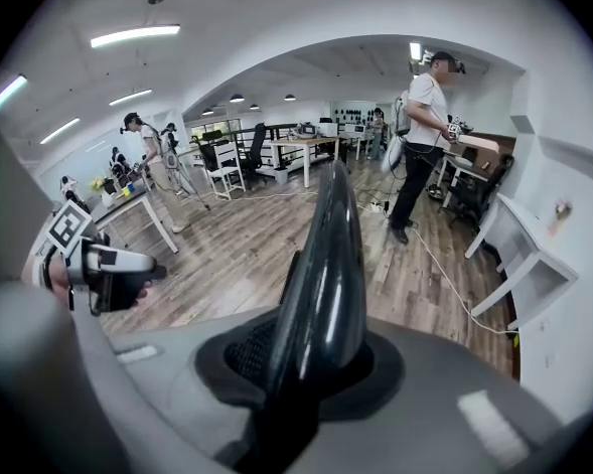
**Would you say the point at x=279, y=116 is behind the point at x=385, y=178, depth-wise, from the camera's view? Return a boolean.**
true

**I want to know how far the point at x=202, y=248 is from the camera. In cm, please.**
157 centimeters

**Is the point at x=205, y=300 more remote from the camera than the point at x=238, y=117? Return a boolean.**
false

**Are the camera and the point at x=225, y=291 separated by more than 300 centimeters? Return a boolean.**
false

**What distance separates the point at x=237, y=116 from the camera? In cm, please.**
485 centimeters

**how far is it the point at x=237, y=116 to the point at x=202, y=248
In cm, please.**
604 centimeters

